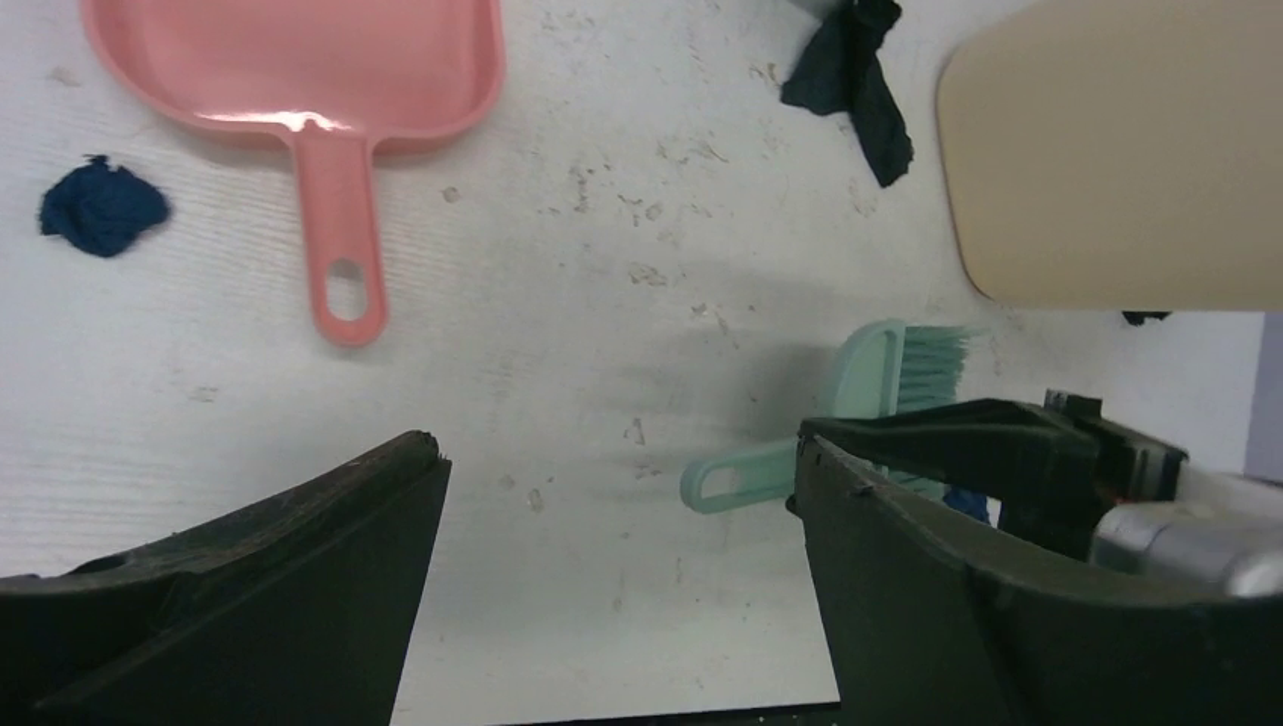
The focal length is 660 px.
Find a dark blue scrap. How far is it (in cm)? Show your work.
Location: (102, 207)
Edge pixels: (66, 241), (139, 177)
Span in the image = sqrt((139 - 66)**2 + (241 - 177)**2) = 97 px
Real span ~ 3.3 cm
Depth = focal length * real span / span in the image = 660 * 3.3 / 97 = 22.5 cm
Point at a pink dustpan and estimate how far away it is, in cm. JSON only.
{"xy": [295, 61], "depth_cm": 25.9}
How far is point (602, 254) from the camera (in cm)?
32.0
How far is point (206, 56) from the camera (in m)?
0.246
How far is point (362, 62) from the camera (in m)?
0.269
